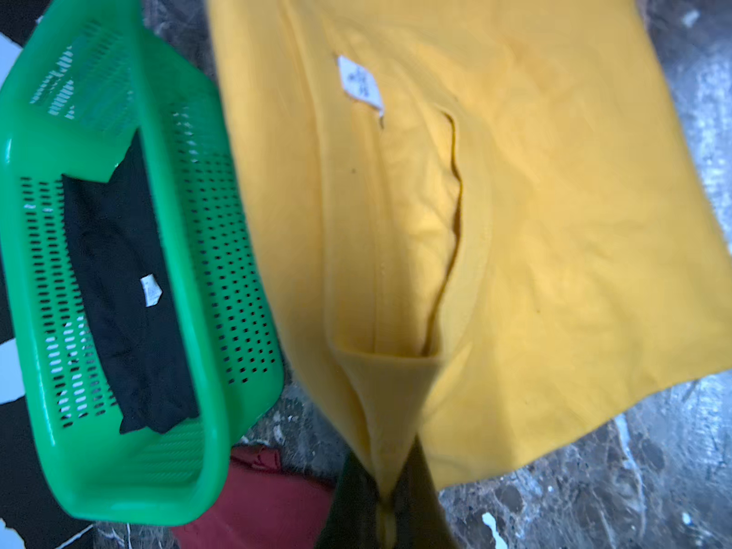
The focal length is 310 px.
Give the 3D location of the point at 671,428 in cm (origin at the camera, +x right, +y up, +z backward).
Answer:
(16.3, -7.7, -15.3)

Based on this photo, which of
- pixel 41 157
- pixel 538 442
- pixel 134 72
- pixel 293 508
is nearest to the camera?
pixel 538 442

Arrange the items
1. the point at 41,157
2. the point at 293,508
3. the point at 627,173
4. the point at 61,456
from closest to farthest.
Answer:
1. the point at 627,173
2. the point at 293,508
3. the point at 61,456
4. the point at 41,157

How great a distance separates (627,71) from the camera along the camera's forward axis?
0.471 feet

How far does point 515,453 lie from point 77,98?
466mm

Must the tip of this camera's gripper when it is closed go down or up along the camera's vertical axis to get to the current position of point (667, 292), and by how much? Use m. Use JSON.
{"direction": "up", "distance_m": 0.040}

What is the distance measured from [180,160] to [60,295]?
0.244 meters

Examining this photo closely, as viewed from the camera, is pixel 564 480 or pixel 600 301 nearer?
pixel 600 301

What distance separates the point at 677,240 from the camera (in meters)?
0.137

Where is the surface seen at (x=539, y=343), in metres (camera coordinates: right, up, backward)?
(0.095, -0.035, -0.162)

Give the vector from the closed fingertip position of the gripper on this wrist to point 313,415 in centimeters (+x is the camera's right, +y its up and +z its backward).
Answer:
(-5.3, -6.7, -18.1)

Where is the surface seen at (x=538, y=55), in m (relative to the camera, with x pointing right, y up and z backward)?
(0.090, 0.106, -0.151)

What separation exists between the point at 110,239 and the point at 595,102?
1.480 ft

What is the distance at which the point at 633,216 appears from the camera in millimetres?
143

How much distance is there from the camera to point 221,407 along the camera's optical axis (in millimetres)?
191

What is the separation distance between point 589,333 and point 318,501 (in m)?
0.243

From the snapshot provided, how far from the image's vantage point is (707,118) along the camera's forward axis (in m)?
0.137

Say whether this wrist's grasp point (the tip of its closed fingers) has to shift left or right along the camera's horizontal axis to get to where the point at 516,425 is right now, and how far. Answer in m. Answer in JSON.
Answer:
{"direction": "right", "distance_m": 0.080}

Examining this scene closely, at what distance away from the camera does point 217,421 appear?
7.45 inches

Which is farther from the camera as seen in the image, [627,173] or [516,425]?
[516,425]

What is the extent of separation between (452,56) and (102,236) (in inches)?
15.51

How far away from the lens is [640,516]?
0.163 m

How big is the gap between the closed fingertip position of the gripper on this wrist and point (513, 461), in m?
0.122

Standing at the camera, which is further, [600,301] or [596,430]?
[596,430]

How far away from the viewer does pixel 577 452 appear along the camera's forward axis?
17.6 cm

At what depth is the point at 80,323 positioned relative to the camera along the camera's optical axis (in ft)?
1.147

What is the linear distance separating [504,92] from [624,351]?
0.140m
